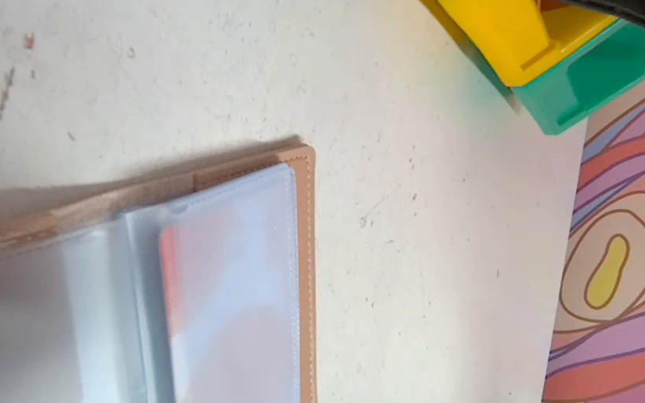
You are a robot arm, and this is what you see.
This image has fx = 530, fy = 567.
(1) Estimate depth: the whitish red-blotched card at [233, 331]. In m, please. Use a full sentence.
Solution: Relative to the camera, the whitish red-blotched card at [233, 331] sits at a depth of 0.154 m.
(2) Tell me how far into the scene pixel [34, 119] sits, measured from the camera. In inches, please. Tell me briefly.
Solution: Pixel [34, 119] sits 4.1 in from the camera.
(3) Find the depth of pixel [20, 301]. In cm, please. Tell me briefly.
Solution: In camera coordinates, pixel [20, 301] has a depth of 10.0 cm.
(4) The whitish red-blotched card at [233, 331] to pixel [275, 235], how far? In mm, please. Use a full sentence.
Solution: A string stretched from the whitish red-blotched card at [233, 331] to pixel [275, 235] would measure 30 mm.
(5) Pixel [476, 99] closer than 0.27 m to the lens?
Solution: Nope
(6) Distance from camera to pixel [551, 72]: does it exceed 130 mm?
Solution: Yep
